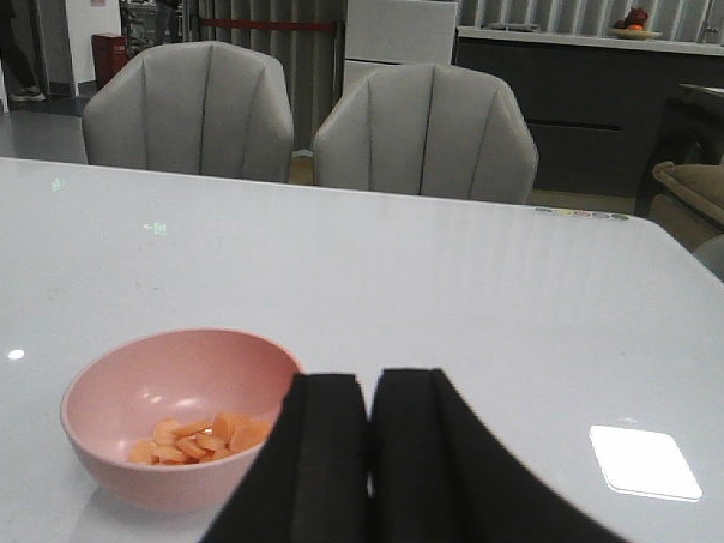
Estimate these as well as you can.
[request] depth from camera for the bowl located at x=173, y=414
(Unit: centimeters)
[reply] Roughly 39.8 centimeters from the viewpoint.
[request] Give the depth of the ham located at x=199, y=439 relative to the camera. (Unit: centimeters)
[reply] 37.0 centimeters or so.
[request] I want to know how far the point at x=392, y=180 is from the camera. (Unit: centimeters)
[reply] I'd estimate 136.0 centimeters.
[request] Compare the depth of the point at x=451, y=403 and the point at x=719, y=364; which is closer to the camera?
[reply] Pretty sure it's the point at x=451, y=403.
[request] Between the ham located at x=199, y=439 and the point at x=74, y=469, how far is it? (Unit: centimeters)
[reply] It comes to 7.5 centimeters.
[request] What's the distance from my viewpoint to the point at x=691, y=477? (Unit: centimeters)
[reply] Around 39.9 centimeters.
